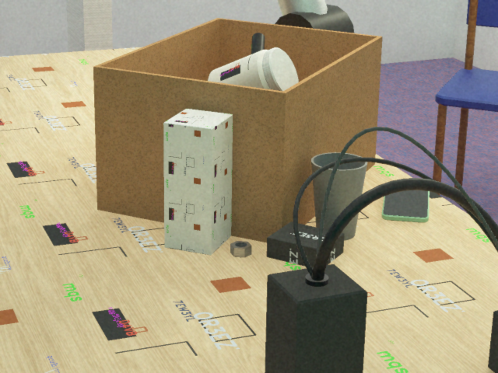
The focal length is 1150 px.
**Figure out whether the point at (x=18, y=136) or the phone seen at (x=406, y=206) is nearer the camera. Answer in JSON.**
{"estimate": "phone seen at (x=406, y=206)"}

**Between the box seen at (x=198, y=180) and the phone seen at (x=406, y=206), what's the distance in meters? Answer in JSON.**
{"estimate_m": 0.37}

**Please report the distance between the lens and the box seen at (x=198, y=180). (Unit: meters) Answer in JSON.**
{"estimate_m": 1.53}

**The nut seen at (x=240, y=249): more than 0.88 m from the lens or not? Answer in JSON.**
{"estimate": true}

**Is the point at (x=296, y=356) further away from the camera than the point at (x=186, y=132)? Answer in JSON.**
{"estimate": false}

